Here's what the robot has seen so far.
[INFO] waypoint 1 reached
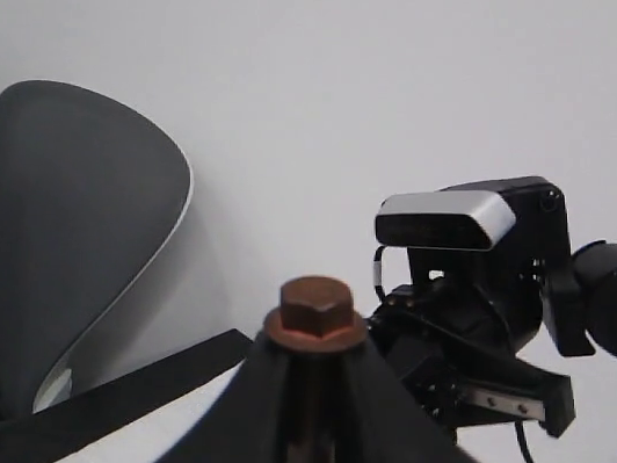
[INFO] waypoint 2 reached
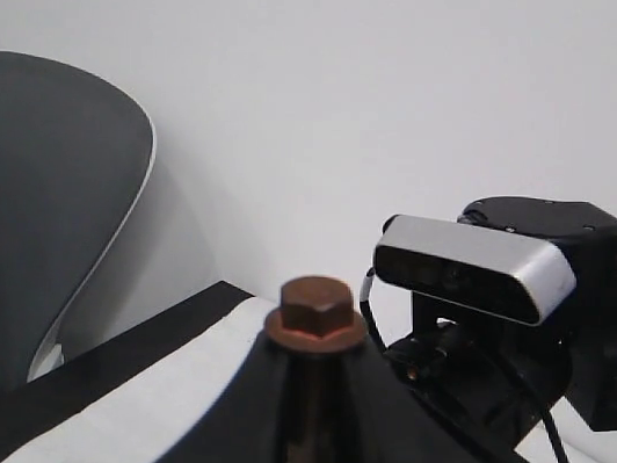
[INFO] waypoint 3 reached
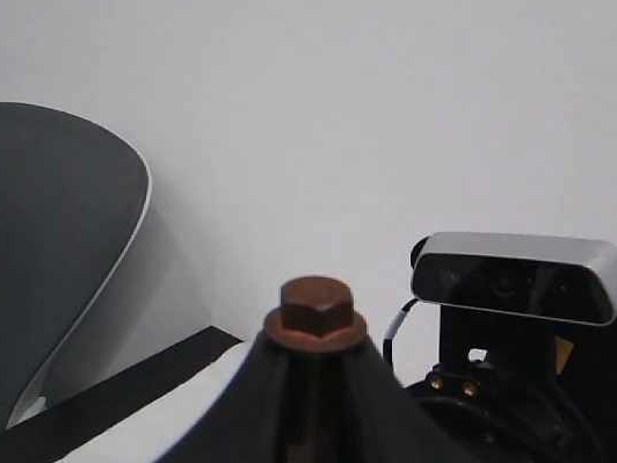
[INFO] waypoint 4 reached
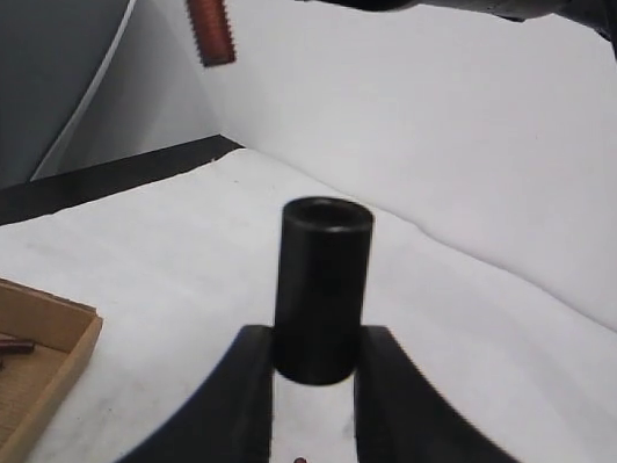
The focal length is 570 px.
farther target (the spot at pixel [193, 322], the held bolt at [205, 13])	The spot at pixel [193, 322]
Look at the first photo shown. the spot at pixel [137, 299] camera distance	1008 mm
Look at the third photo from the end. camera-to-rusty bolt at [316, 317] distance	99 mm
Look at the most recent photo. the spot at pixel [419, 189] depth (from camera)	768 mm
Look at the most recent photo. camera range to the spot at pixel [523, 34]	635 mm
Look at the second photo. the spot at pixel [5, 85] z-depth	878 mm
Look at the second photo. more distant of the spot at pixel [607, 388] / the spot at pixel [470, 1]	The spot at pixel [470, 1]
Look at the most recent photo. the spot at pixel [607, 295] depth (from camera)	696 mm
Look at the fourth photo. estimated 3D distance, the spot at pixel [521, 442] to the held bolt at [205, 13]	473 mm
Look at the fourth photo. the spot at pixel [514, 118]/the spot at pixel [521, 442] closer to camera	The spot at pixel [521, 442]
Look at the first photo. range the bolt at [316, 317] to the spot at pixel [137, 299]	962 mm
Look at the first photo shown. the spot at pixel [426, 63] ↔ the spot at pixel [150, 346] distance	666 mm
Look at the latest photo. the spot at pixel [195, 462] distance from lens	71 mm
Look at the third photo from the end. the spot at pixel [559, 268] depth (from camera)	202 mm
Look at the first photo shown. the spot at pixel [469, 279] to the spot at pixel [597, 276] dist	81 mm
